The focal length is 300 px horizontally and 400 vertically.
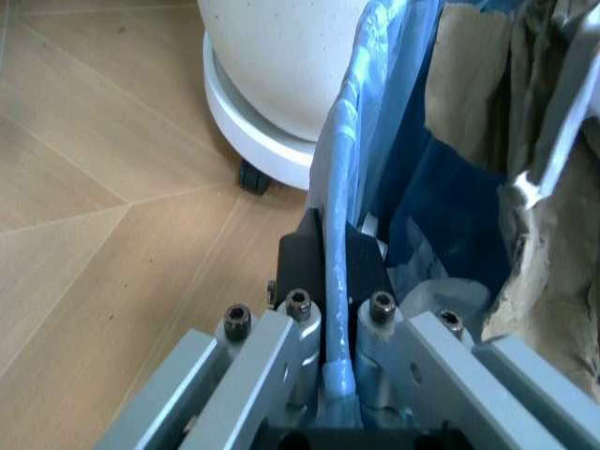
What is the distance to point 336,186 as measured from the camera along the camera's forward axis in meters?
0.104

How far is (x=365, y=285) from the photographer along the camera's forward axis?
3.95 inches

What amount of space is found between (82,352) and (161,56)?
0.446 meters

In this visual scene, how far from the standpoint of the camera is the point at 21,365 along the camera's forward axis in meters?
0.372

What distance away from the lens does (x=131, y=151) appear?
521 mm

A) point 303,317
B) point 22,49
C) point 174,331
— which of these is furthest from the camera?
point 22,49

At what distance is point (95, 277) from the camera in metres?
0.429

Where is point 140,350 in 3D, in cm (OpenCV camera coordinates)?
(-20.9, 12.4, 40.0)

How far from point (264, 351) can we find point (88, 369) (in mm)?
414

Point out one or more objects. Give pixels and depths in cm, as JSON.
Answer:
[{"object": "white plant pot", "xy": [281, 57], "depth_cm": 33.6}]

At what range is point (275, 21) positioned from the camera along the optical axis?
1.027 ft

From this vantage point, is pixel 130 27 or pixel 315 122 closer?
pixel 315 122

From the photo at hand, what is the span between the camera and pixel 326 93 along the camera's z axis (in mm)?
350

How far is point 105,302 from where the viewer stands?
418 millimetres

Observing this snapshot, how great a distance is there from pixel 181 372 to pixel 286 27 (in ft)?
0.975

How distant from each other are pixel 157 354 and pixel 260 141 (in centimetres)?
25.9

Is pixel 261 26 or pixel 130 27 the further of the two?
pixel 130 27

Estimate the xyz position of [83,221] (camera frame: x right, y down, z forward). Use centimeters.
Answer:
(-32.6, -0.4, 45.8)
